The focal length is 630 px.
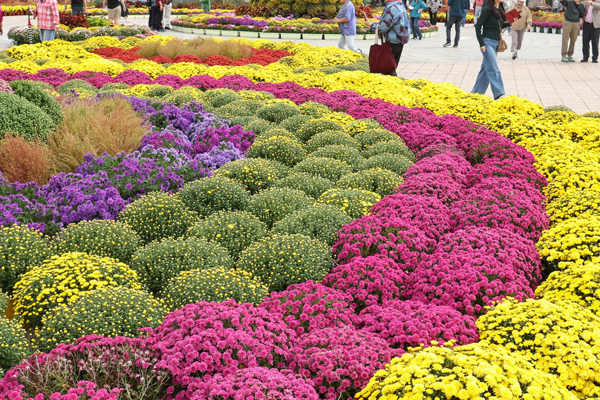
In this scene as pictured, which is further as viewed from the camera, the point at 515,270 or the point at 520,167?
the point at 520,167

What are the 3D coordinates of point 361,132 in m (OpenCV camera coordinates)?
(0.73, -0.80, 7.32)

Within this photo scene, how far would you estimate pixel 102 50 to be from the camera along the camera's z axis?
15.4m

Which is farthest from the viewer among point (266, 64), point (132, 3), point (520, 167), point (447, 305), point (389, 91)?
point (132, 3)

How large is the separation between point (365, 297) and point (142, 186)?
281 cm

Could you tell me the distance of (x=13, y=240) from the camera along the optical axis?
4.52 meters

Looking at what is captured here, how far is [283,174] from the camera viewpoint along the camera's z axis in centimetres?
618

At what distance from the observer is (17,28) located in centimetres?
1871

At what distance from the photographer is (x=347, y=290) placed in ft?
13.0

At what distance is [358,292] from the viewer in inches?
154

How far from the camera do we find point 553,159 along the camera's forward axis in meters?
6.19

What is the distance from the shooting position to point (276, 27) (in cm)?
2292

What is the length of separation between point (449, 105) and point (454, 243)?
189 inches

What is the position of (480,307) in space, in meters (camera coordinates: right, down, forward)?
(1.07, 0.64, 3.66)

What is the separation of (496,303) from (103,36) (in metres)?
16.3

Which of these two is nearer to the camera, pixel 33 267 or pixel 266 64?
pixel 33 267

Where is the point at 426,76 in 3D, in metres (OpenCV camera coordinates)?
(3.08, -3.02, 15.02)

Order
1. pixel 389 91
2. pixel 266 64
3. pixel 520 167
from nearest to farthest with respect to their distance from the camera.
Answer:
pixel 520 167 → pixel 389 91 → pixel 266 64

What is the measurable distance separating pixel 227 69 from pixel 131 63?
2.20 m

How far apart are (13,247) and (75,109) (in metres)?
3.08

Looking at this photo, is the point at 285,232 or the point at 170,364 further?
the point at 285,232

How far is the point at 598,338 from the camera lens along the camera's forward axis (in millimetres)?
3055

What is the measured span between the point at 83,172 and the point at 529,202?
3971 millimetres
